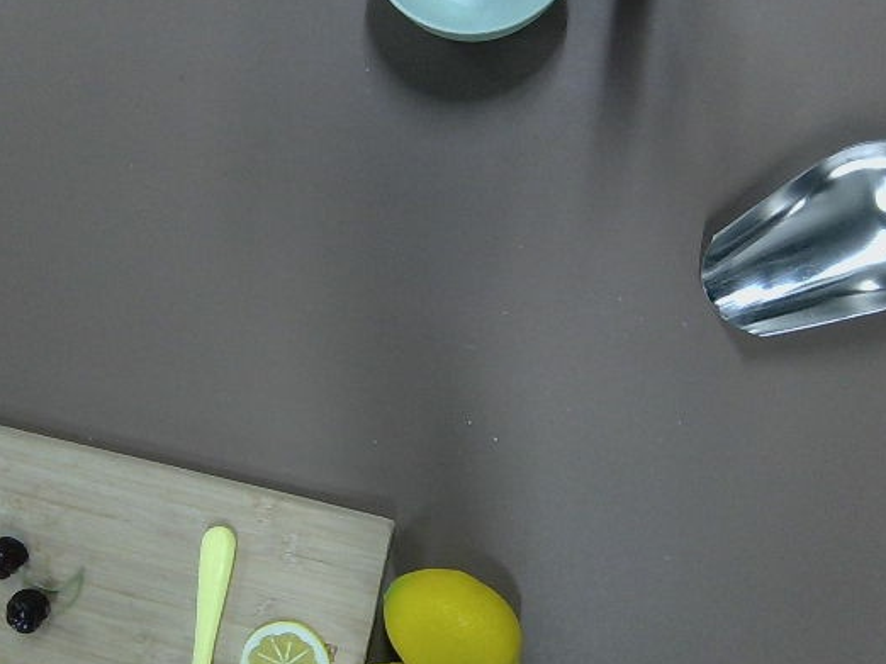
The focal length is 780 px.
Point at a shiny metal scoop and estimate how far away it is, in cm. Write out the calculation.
Location: (863, 235)
Endpoints: (822, 162), (860, 315)
Size in pixels = √((860 − 822)² + (315 − 162)²) = 158 px
Physical size ≈ 9.6 cm
Distance from the camera = focal length × physical size / size in pixels = 780 × 9.6 / 158 = 47.4 cm
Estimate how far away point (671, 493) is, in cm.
50.3
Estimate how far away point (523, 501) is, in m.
0.51
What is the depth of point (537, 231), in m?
0.52
